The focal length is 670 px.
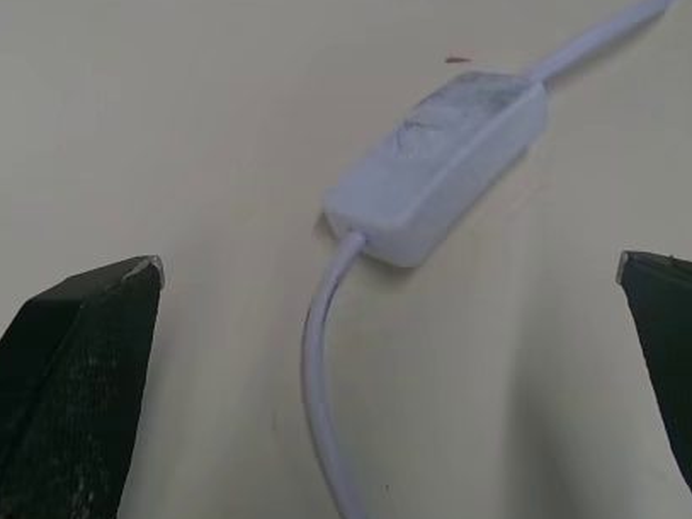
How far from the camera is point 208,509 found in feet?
0.393

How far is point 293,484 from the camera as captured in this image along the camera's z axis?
12.3 cm

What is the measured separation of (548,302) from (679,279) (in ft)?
0.192

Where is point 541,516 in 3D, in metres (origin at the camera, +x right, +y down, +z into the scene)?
(0.034, 0.045, 0.120)

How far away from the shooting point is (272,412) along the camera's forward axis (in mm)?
131

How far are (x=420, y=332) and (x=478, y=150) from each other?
0.041 meters

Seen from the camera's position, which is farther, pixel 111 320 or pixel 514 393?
pixel 514 393

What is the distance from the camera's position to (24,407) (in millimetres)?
63

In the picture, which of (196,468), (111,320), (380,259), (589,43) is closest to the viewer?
(111,320)

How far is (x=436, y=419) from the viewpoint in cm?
13.0

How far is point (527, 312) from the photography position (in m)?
0.144

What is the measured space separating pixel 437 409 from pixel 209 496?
0.045 meters

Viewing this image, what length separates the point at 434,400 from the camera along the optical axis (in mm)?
132

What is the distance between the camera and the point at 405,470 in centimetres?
12.5

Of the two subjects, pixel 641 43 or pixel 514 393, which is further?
pixel 641 43

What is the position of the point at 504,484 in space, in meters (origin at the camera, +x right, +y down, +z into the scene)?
(0.028, 0.040, 0.123)

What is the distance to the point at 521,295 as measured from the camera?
146 mm

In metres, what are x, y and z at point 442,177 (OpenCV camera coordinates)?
(0.020, -0.017, 0.139)

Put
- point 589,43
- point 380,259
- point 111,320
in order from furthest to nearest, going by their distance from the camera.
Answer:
point 589,43, point 380,259, point 111,320

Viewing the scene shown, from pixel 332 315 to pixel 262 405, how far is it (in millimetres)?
24

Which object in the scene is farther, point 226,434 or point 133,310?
point 226,434

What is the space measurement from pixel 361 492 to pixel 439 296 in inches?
1.76
